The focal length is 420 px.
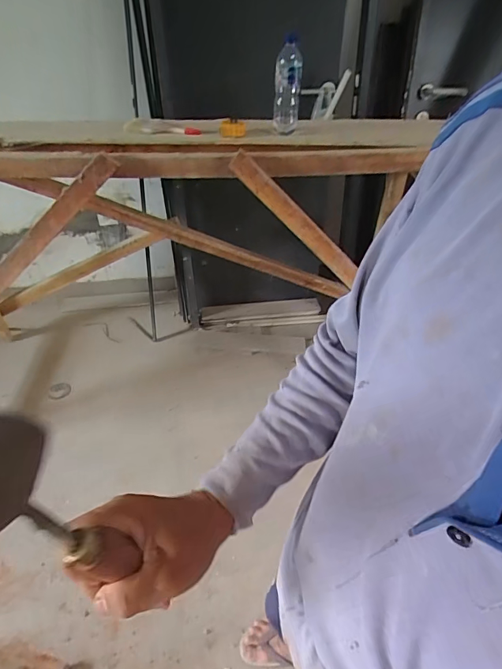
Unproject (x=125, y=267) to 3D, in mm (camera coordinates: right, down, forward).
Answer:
(-585, -311, 1965)

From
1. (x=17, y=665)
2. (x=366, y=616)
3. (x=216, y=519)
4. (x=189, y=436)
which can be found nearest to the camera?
(x=366, y=616)

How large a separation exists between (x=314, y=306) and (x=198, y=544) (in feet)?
6.046

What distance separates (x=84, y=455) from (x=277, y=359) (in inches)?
34.28

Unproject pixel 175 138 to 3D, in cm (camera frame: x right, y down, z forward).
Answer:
(-19.9, -51.3, 110.4)

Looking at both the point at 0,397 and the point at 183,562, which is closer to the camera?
the point at 183,562

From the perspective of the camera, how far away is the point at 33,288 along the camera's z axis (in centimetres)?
167.9

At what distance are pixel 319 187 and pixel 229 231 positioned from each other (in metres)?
0.461

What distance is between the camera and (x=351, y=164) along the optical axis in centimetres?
115.3

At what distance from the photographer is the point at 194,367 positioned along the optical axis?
1847mm

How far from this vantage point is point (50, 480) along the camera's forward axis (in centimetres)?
134.4

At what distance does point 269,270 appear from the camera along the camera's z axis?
174.9cm

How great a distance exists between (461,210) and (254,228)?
5.404ft

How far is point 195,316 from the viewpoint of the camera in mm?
2004

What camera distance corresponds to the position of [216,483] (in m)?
0.354

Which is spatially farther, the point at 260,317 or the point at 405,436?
the point at 260,317

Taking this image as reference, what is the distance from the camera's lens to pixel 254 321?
2.067 metres

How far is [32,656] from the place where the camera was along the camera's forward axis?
107.4 cm

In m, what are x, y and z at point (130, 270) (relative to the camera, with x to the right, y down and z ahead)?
(-0.573, -0.304, 2.006)

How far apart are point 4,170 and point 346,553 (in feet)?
3.789

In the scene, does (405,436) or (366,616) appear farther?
(366,616)

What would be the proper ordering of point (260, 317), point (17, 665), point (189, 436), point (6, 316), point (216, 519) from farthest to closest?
1. point (260, 317)
2. point (6, 316)
3. point (189, 436)
4. point (17, 665)
5. point (216, 519)

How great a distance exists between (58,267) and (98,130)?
0.959 meters
